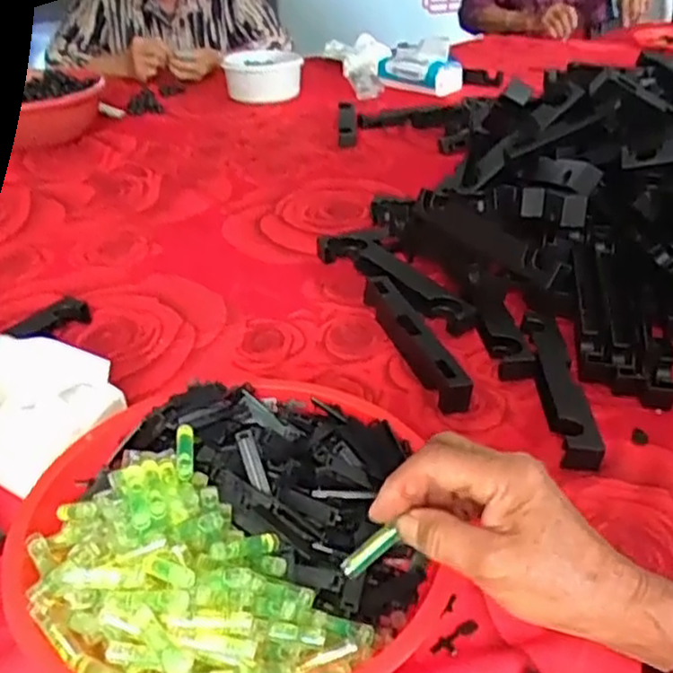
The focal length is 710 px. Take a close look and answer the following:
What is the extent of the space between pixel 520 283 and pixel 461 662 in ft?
1.44

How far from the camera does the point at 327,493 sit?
17.18 inches

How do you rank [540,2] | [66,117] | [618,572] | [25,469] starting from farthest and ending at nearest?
[540,2]
[66,117]
[25,469]
[618,572]

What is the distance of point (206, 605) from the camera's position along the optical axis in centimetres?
35.5

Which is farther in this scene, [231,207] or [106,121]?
[106,121]

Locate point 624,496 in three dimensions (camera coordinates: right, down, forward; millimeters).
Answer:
(215, 120, 533)

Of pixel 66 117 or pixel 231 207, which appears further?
pixel 66 117

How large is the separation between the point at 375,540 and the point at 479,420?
0.26m

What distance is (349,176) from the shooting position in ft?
3.60

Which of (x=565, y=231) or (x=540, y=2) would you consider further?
(x=540, y=2)

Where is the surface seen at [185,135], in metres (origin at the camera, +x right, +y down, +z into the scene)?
(-0.265, -0.352, 1.253)

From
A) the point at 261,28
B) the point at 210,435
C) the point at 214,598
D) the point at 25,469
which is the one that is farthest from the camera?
the point at 261,28

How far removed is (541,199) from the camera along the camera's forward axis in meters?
0.75

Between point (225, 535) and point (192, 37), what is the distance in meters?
1.58

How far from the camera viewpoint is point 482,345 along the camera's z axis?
2.282ft

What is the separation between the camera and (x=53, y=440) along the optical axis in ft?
1.68

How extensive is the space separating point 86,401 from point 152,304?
0.25 m

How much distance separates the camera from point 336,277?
0.80m

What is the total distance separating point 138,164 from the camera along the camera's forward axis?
111.6cm

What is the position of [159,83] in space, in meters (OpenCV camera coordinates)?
(-0.386, -0.552, 1.554)

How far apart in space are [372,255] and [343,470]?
1.289 ft

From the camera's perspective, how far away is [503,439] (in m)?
0.58

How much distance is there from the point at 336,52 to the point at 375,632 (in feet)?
5.26
